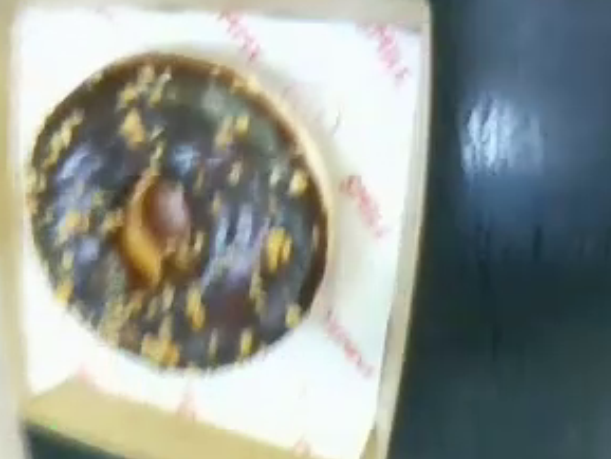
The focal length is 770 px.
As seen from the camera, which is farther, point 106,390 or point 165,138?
point 106,390

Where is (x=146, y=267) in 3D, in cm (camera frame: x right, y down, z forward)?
(-4.4, 1.0, 21.2)

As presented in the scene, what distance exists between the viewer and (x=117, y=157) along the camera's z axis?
0.206 m

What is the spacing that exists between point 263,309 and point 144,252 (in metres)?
0.037

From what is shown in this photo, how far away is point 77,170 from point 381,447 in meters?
0.121

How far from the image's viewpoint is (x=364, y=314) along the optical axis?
21.7cm

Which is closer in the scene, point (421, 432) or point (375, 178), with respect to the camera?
point (375, 178)

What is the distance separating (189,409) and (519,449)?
0.106m

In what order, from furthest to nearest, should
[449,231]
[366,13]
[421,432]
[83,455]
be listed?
[83,455]
[421,432]
[449,231]
[366,13]

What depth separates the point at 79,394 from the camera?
0.249m

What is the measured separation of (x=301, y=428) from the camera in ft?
0.752

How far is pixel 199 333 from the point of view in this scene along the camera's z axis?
0.213 metres

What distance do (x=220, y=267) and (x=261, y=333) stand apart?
2.1cm

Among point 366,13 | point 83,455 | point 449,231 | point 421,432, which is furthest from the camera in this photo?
point 83,455

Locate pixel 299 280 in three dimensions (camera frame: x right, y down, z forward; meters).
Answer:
(-0.002, 0.013, 0.199)

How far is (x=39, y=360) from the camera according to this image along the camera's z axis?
246 mm

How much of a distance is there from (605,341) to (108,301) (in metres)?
0.144

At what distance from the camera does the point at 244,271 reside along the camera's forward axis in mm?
204

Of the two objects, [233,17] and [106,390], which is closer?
[233,17]

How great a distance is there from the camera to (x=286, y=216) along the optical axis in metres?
0.196

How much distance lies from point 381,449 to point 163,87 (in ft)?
0.399

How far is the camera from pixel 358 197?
0.679 feet

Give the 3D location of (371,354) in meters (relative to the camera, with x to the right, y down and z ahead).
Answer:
(0.019, 0.036, 0.220)
